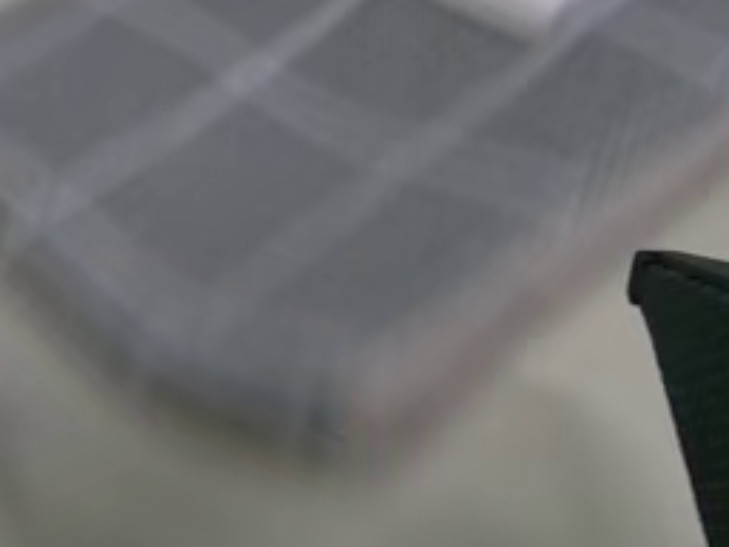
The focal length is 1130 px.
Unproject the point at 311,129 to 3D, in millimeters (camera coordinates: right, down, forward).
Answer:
(-8, -21, 168)

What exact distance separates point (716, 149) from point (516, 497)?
68mm

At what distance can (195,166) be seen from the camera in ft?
0.531

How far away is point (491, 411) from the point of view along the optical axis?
131mm

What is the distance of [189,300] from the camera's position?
141mm

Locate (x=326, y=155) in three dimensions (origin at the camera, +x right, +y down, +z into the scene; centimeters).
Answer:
(-0.6, -1.7, 16.3)

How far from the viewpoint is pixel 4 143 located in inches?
6.64

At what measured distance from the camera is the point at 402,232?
15.1 cm

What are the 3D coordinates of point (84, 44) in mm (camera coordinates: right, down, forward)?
(-48, -39, 187)

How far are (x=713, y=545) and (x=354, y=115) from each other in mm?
89

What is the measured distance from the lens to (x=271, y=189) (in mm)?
157

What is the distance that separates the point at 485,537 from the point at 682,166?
67 mm

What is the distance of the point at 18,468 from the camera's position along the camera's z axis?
126 mm

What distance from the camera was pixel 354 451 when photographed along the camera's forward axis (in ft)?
0.418

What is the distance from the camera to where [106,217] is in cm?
15.4

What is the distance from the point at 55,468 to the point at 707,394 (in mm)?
69
